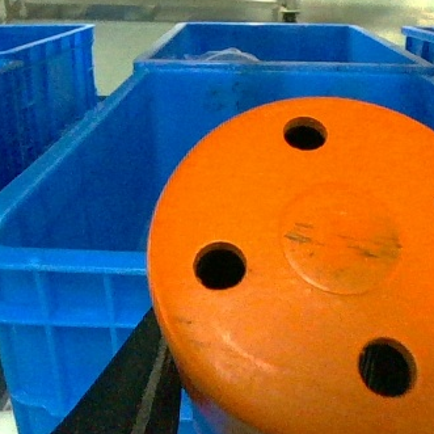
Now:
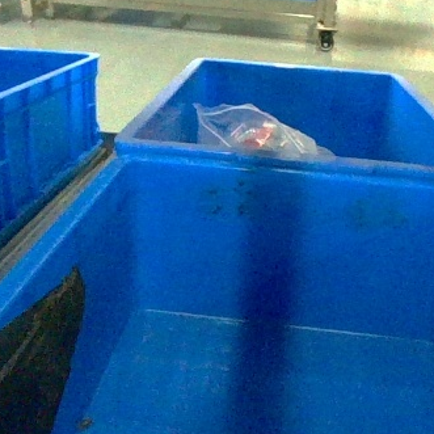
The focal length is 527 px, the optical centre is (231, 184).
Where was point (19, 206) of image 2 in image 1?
[43, 144]
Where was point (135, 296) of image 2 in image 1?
[158, 184]
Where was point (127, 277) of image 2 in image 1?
[152, 165]
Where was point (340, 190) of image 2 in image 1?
[313, 83]
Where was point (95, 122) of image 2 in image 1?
[93, 85]
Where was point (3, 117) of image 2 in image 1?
[29, 63]
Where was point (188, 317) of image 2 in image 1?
hidden
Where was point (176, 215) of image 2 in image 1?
[187, 114]
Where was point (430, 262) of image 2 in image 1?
hidden
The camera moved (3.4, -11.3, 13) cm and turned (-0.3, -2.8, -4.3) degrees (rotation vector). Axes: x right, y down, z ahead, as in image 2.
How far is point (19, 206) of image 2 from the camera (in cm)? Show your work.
Match in image 1: (43, 144)
Lens distortion: small
Without the rotation = (43, 144) rotated by (0.3, 2.8, 4.3) degrees = (75, 129)
Shift in y = 129 - 206 = -77 px
Pixels from centre = 129 - 184 = -55 px
Depth = (focal length × move down - pixels from centre × move ahead) / shift = (527 × (-11.3) - (-55) × 13) / (-77) = (-5955.1 - (-715)) / (-77) = -5240.1 / (-77) = 68.1 cm
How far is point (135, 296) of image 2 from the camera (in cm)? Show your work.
Match in image 1: (158, 184)
Lens distortion: small
Without the rotation = (158, 184) rotated by (0.3, 2.8, 4.3) degrees = (184, 177)
Shift in y = 177 - 296 = -119 px
Pixels from centre = 177 - 184 = -7 px
Depth = (focal length × move down - pixels from centre × move ahead) / shift = (527 × (-11.3) - (-7) × 13) / (-119) = (-5955.1 - (-91)) / (-119) = -5864.1 / (-119) = 49.3 cm
